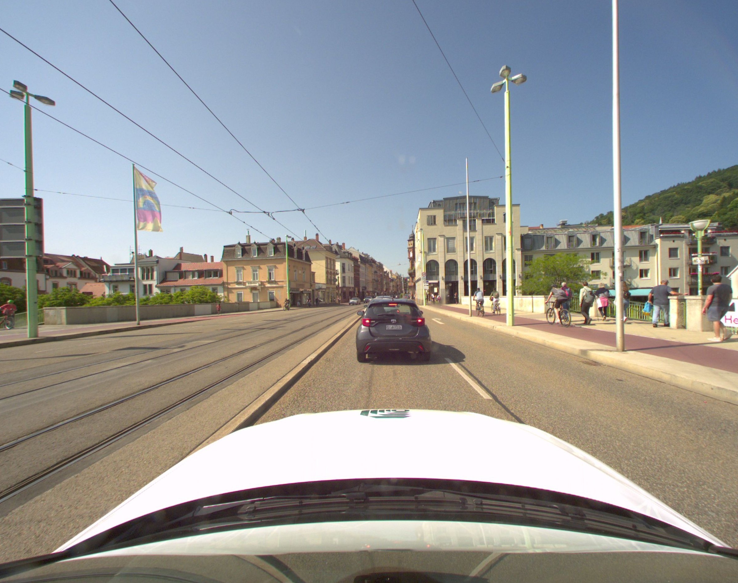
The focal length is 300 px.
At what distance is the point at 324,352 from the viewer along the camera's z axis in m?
8.18

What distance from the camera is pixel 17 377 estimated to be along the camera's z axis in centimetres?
615

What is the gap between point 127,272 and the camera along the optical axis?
5415 centimetres

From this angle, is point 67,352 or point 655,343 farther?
point 67,352

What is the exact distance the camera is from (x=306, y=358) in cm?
698

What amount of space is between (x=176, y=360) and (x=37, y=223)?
507 inches

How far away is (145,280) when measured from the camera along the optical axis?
53.3 metres

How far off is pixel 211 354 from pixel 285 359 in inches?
95.8

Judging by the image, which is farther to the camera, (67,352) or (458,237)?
(458,237)

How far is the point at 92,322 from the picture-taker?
2092cm

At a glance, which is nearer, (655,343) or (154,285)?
(655,343)

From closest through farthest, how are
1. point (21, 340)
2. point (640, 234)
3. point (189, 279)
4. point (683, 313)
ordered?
point (683, 313) < point (21, 340) < point (640, 234) < point (189, 279)

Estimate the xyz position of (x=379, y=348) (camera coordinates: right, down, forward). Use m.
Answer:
(0.25, 1.27, 6.72)

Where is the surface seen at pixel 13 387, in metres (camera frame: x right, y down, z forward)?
(-6.21, 1.67, 5.49)

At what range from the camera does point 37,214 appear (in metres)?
14.0

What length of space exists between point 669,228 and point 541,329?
48.8 metres

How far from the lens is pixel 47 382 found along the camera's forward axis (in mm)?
5900

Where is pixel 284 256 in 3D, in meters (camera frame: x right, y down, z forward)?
(-13.48, -5.44, 48.90)

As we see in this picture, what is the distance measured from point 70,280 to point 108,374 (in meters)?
95.7

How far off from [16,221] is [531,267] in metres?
43.3

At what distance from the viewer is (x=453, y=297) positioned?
50918 millimetres

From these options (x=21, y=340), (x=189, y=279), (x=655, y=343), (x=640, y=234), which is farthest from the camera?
(x=189, y=279)

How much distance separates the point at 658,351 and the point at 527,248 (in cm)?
4319
